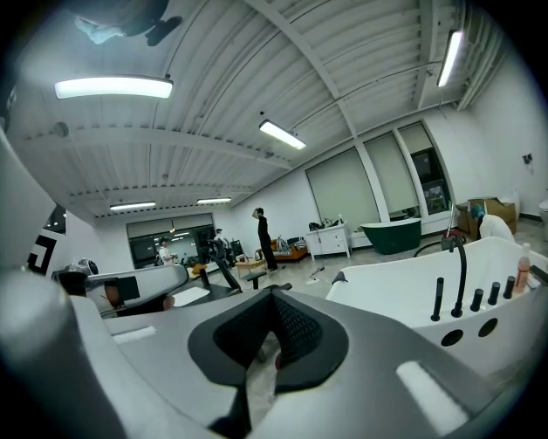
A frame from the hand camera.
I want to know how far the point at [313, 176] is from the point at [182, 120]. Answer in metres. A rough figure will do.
3.2 m
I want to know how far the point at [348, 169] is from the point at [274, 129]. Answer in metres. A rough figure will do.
2.2 m
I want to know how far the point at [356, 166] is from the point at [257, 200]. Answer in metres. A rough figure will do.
3.4 m
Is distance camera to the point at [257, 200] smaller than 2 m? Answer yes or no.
no
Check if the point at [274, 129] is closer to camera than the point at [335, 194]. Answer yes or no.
yes
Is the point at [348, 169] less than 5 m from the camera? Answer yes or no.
yes
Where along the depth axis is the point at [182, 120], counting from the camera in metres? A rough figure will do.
1.3 m
